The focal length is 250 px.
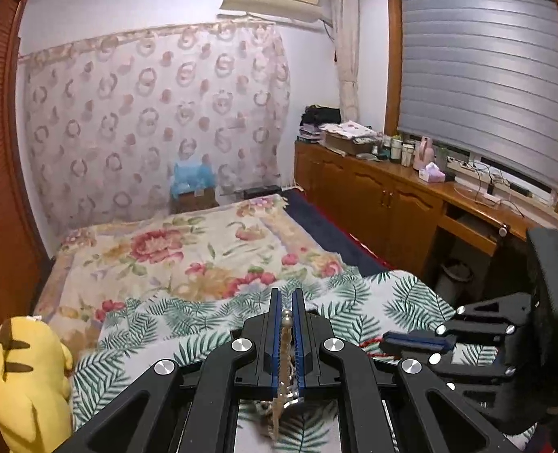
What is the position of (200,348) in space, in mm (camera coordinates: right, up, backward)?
(-120, -184, -333)

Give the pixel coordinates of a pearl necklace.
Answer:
(283,363)

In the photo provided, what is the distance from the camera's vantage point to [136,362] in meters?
0.292

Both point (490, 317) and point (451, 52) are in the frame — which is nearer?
point (490, 317)

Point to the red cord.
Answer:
(370, 342)

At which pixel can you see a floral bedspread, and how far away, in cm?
[174,258], 100.5 cm

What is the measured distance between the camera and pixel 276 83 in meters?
1.939

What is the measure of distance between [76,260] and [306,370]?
4.103ft

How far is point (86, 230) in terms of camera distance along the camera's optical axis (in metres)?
1.077

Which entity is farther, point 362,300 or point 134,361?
point 362,300

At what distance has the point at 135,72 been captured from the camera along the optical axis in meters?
1.391

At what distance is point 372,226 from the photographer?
1658mm

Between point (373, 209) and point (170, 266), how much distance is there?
1310 mm

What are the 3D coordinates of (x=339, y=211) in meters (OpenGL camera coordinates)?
(0.483, 0.121, -1.958)

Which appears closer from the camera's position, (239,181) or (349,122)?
(349,122)

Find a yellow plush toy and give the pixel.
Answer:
(28, 383)

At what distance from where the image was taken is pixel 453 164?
1.362m

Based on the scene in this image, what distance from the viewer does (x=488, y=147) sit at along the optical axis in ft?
3.713

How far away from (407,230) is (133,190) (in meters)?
2.042

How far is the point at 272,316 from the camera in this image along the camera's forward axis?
9.6 cm

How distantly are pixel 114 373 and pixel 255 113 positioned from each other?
2093mm
